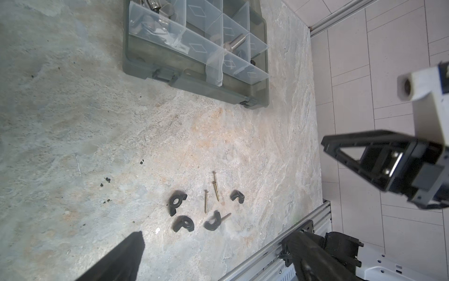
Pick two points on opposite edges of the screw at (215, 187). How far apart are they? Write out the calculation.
Actual size ≈ 5.6 cm
Edges: (214, 171), (217, 200)
Apparent size = √((217 − 214)² + (200 − 171)²) = 29 px
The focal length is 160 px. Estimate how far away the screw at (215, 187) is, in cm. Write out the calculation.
Distance from the camera = focal length × actual size / apparent size = 160 × 5.6 / 29 = 30.9 cm
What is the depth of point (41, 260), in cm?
16.9
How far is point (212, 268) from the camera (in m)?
0.306
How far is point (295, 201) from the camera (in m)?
0.527
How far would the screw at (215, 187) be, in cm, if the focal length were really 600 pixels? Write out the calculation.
Distance from the camera = focal length × actual size / apparent size = 600 × 5.6 / 29 = 115.9 cm
